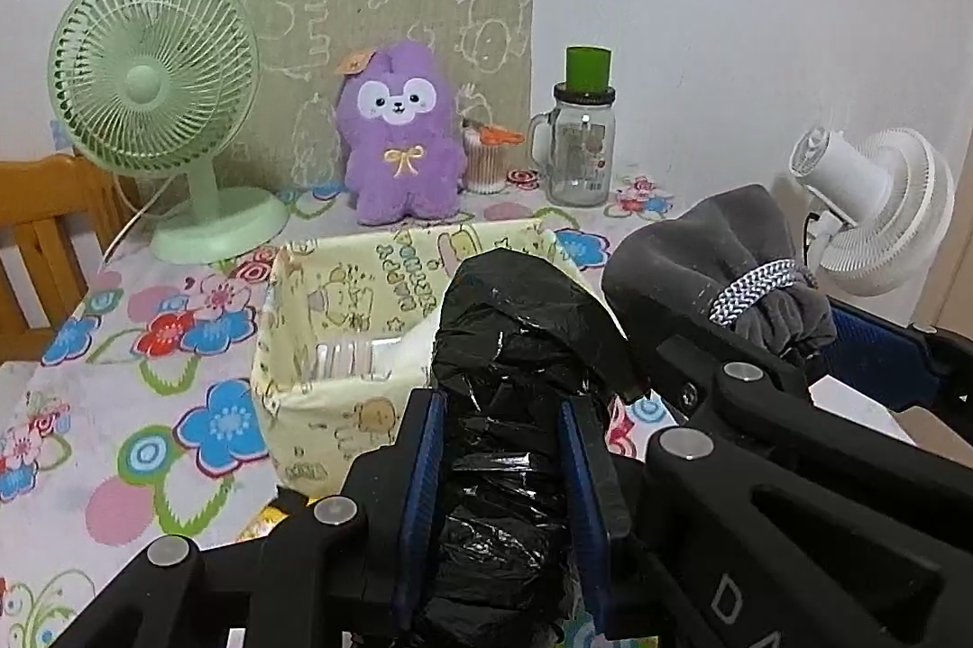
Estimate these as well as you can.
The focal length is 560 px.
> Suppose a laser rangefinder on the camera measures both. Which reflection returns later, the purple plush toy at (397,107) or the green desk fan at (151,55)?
The purple plush toy.
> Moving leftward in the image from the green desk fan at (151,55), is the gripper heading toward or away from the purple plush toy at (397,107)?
Away from.
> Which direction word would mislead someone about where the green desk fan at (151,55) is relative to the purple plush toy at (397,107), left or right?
Right.
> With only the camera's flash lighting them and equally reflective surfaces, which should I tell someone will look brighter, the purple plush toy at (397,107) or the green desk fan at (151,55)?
The green desk fan.
